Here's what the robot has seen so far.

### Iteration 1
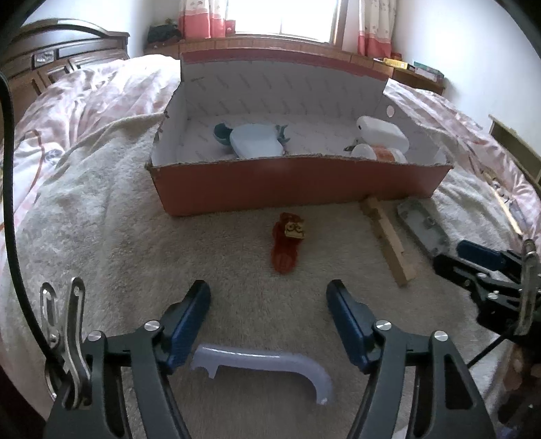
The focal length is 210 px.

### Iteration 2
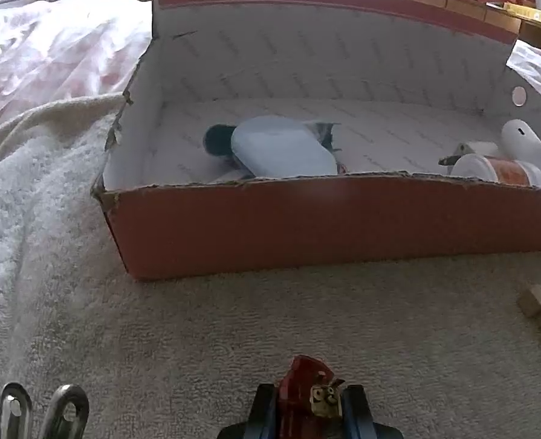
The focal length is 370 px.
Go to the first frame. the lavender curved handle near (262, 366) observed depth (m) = 0.08
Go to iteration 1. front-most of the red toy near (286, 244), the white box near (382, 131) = red toy
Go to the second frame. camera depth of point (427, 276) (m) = 0.15
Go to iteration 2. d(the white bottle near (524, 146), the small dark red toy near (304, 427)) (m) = 0.18
